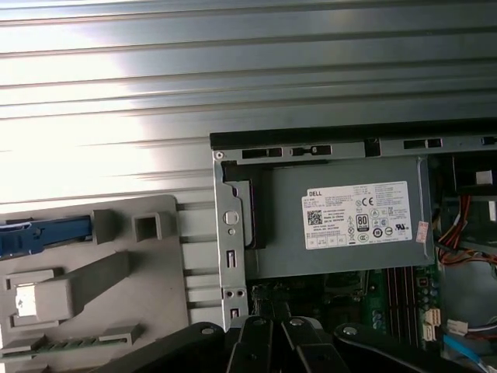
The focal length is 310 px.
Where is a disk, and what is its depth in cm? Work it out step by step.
Pixel: (47, 235)
Edge pixels: (43, 220), (46, 246)
Size in the image = √((46 - 43)² + (246 - 220)²) = 26 px
Actual size ≈ 2.2 cm
Distance from the camera = focal length × actual size / size in the image = 310 × 2.2 / 26 = 26.2 cm
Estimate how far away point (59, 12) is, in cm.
37.1
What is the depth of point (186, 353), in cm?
9.7
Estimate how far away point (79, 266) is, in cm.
35.9
